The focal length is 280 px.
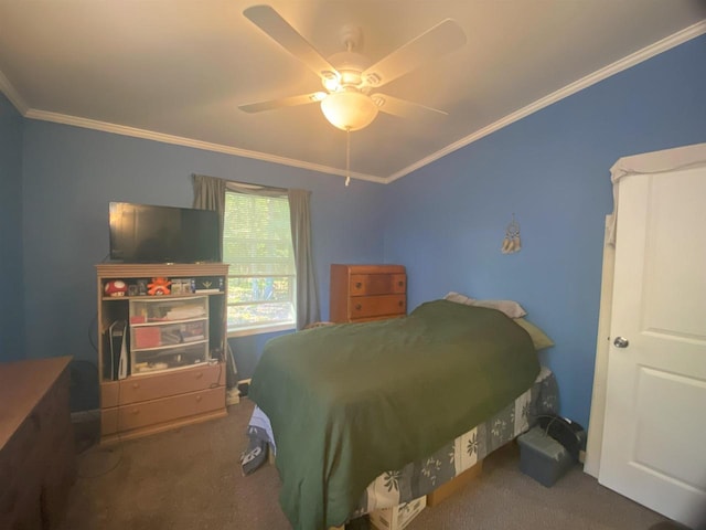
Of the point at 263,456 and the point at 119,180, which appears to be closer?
the point at 263,456

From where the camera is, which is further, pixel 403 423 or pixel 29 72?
pixel 29 72

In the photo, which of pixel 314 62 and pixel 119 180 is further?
pixel 119 180

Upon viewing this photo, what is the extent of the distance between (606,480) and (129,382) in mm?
3420

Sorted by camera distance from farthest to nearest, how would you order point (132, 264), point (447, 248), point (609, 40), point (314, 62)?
point (447, 248) → point (132, 264) → point (609, 40) → point (314, 62)

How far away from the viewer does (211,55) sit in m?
1.67

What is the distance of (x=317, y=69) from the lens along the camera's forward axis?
4.33ft

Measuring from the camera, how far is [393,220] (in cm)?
392

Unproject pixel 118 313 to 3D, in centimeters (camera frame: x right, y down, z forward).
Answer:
(-204, 42, 244)

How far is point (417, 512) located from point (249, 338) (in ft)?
7.42

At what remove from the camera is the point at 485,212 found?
2668 millimetres

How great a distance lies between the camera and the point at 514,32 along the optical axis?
4.94ft

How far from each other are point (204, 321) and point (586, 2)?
10.7 ft

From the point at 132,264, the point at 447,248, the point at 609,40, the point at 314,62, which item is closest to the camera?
the point at 314,62

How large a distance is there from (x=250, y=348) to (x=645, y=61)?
3913 mm

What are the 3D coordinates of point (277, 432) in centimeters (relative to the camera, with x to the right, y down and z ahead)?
(-40, 89, 149)

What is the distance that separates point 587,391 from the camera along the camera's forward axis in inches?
77.8

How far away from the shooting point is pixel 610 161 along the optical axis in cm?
185

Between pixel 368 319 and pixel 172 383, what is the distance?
2.02 meters

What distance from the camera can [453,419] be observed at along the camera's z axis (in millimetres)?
1510

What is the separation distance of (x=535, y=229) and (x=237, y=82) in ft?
8.14

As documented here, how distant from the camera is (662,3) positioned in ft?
4.44

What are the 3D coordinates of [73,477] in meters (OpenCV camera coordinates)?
(-1.71, 1.30, 1.71)
